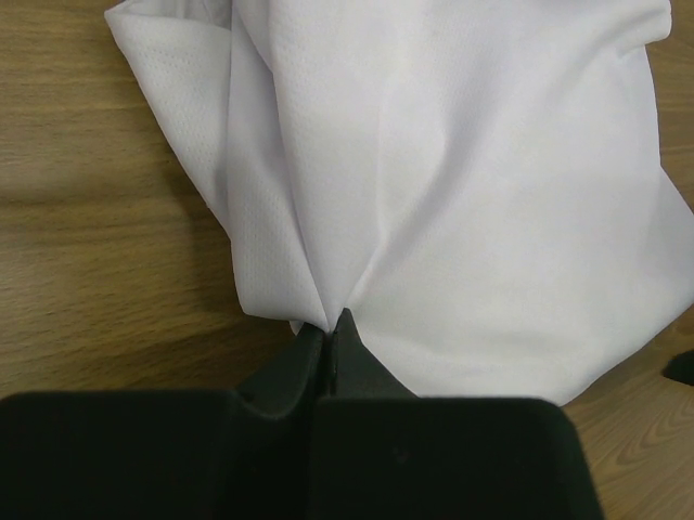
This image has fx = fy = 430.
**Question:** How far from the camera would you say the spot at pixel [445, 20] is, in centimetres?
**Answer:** Estimated at 15.4 centimetres.

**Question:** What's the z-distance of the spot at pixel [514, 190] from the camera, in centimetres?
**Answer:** It's roughly 17.8 centimetres from the lens.

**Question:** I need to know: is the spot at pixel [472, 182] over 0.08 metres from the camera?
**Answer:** Yes

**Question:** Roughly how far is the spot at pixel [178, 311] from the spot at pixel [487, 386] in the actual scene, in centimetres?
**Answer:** About 12.2 centimetres.

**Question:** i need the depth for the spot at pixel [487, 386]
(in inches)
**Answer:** It's roughly 6.8 inches from the lens.

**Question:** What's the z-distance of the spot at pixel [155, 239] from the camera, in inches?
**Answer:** 5.0 inches from the camera.

